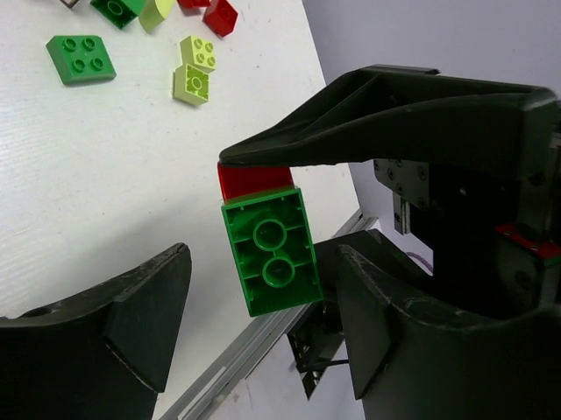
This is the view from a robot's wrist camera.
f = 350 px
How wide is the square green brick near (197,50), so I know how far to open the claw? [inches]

1.6 inches.

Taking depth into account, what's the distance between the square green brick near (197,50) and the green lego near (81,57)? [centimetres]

13.3 centimetres.

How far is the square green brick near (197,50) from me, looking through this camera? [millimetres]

374 millimetres.

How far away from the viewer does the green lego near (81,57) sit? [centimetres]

27.6 centimetres.

